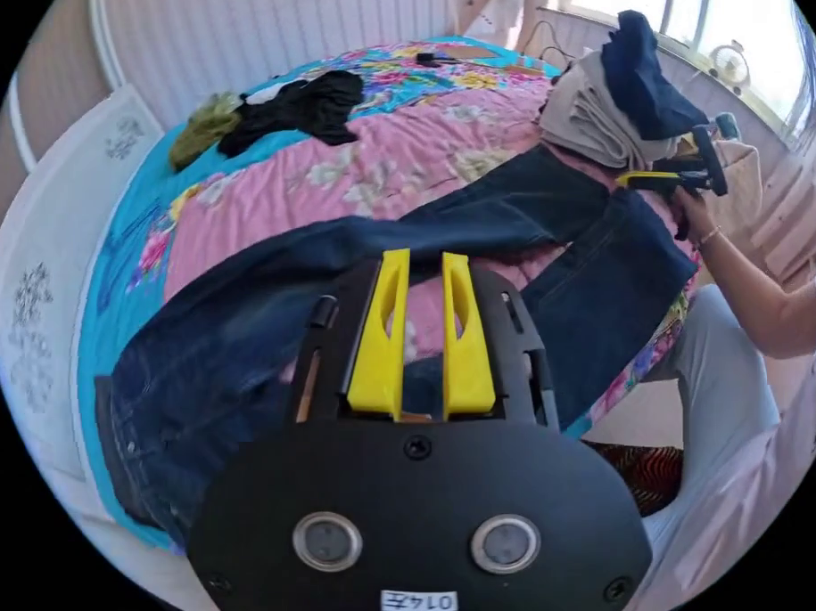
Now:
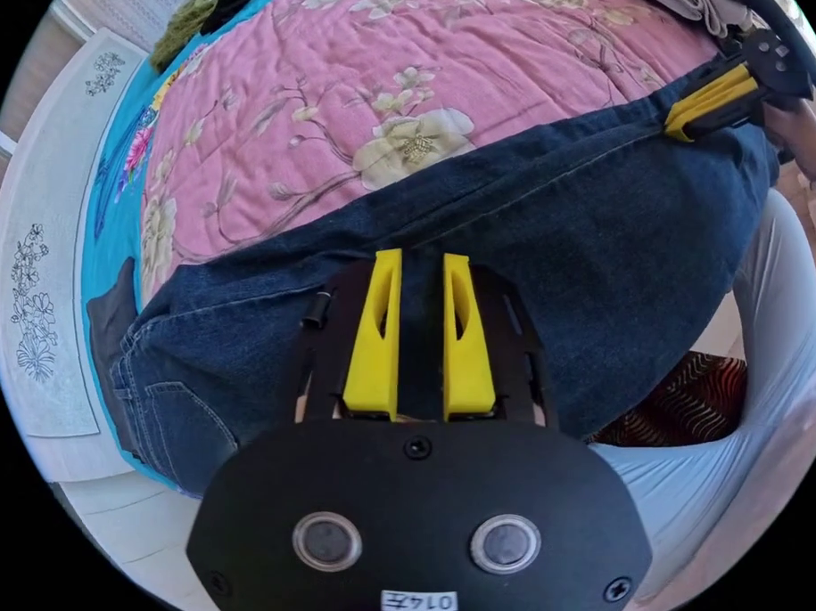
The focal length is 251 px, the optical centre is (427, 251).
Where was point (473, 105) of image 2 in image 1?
[416, 315]
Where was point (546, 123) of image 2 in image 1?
hidden
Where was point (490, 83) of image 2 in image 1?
[429, 295]
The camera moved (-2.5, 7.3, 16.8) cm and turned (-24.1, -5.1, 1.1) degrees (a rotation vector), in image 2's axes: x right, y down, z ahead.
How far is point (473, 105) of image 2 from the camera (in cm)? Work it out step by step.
Same point in image 1: (416, 315)
Lens distortion: too large to triangulate
Depth ≈ 21.1 cm
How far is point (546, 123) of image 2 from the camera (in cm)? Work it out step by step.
Same point in image 1: hidden, so can't triangulate
Depth ≈ 20.1 cm
